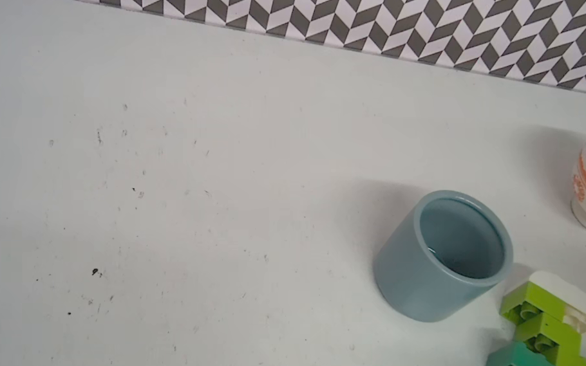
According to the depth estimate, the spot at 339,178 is 0.437 m from the camera.
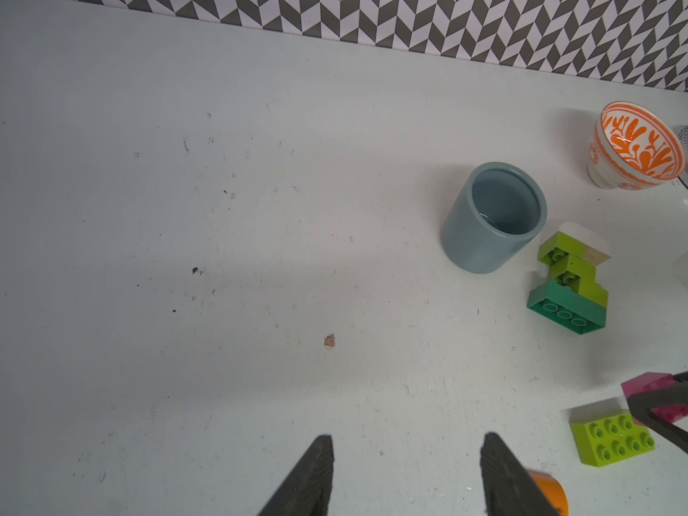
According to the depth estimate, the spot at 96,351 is 0.247 m from the camera.
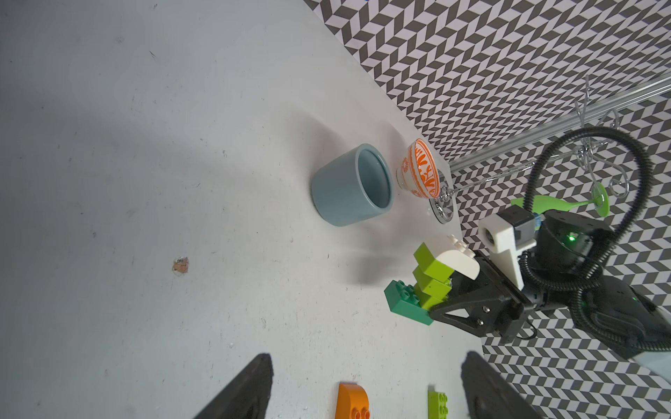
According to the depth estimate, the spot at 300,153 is 0.288 m from the camera.
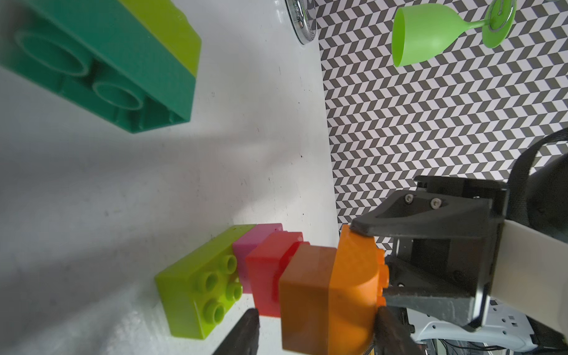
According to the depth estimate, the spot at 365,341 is 0.078 m from the camera.
